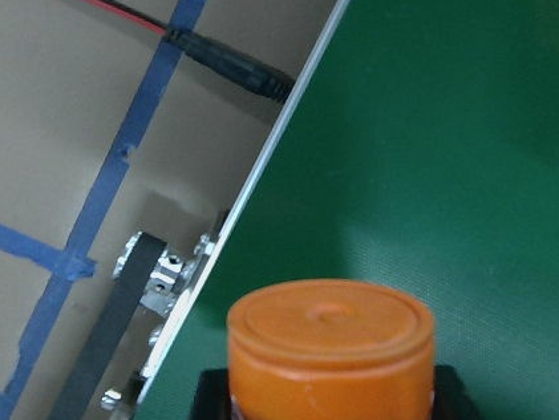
depth at pixel <514, 269>: 20 cm
depth at pixel <510, 3>: 19 cm
depth at pixel <323, 60>: 18 cm
depth at pixel <175, 21>: 25 cm
depth at pixel <108, 184>: 26 cm
depth at pixel <485, 9>: 19 cm
pixel <352, 113> z-depth: 19 cm
pixel <108, 184>–pixel <514, 269> distance: 16 cm
